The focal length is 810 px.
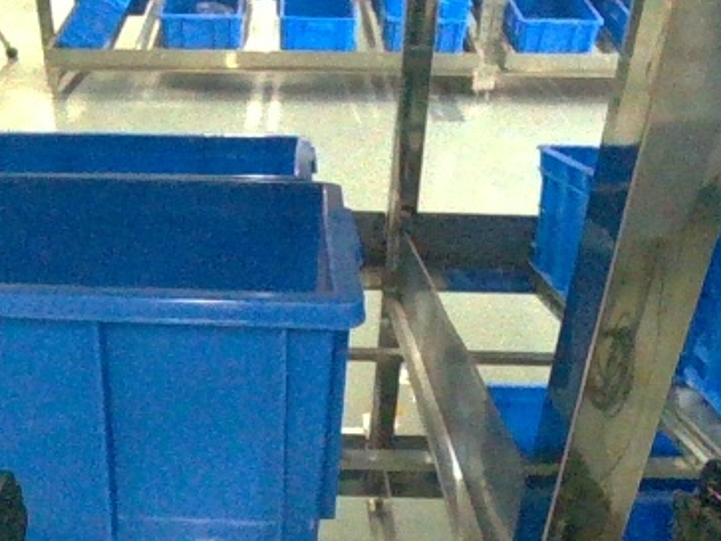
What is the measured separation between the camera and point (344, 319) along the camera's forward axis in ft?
1.346

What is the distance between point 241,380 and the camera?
1.400ft

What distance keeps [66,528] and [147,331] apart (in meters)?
0.140

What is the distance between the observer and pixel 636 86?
29.7 centimetres

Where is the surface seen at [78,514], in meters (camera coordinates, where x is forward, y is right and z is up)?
(0.451, -0.164, -0.142)

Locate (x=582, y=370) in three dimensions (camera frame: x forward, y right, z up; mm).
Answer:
(340, 91, -42)

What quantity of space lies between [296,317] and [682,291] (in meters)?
0.178

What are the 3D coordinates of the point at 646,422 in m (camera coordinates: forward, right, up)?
(0.354, 0.122, -0.066)

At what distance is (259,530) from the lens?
462 mm

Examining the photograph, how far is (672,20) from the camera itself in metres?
0.275

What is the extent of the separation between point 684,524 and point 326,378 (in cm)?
33.2

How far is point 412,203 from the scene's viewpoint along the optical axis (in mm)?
1094

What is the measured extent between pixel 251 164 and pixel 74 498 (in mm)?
593

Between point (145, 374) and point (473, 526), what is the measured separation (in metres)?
0.279

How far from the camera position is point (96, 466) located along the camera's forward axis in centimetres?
44.0

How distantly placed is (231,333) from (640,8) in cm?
24.0

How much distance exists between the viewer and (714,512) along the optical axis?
99 millimetres

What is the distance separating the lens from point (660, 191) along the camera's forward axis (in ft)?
0.988
